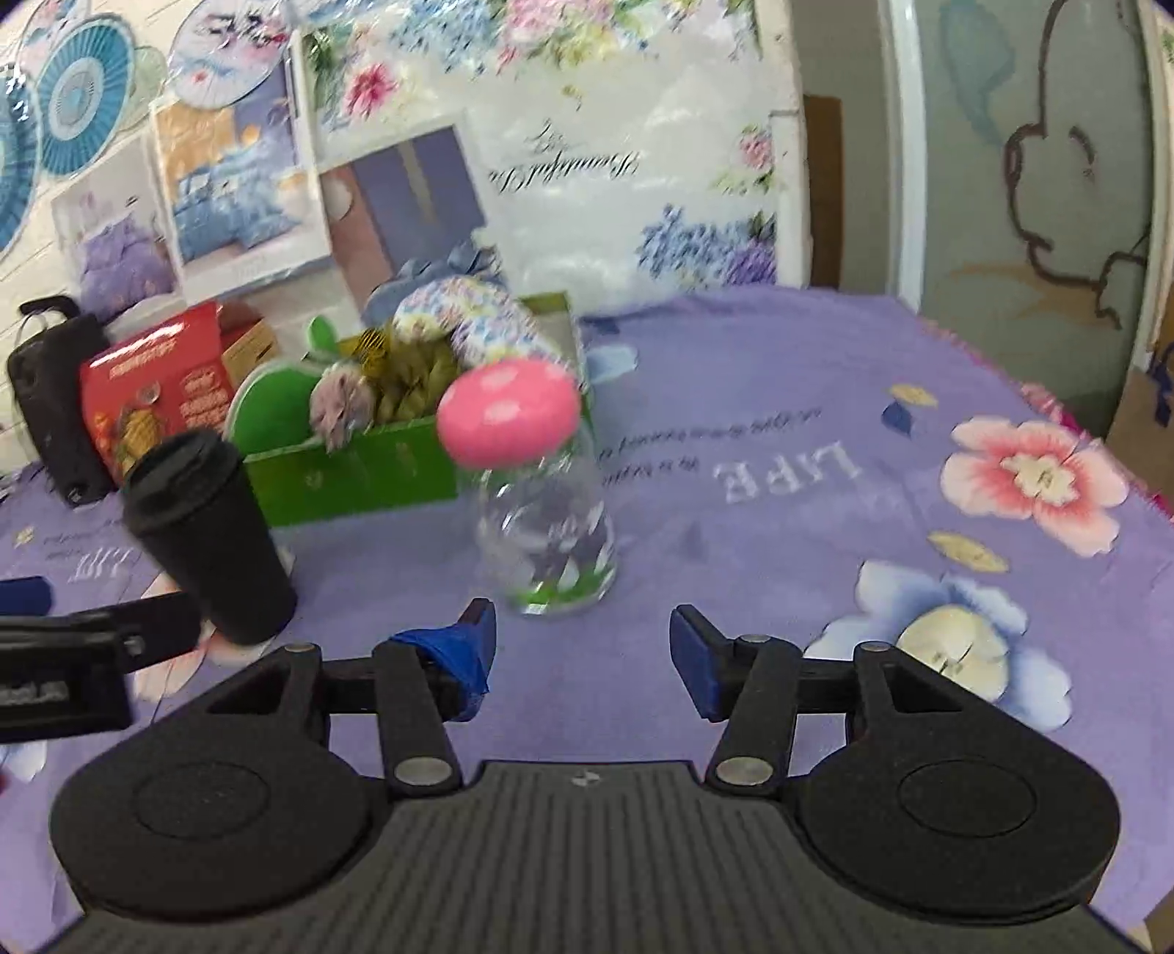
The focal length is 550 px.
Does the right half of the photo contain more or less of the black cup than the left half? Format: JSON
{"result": "less"}
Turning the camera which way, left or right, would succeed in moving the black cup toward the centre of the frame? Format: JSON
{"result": "left"}
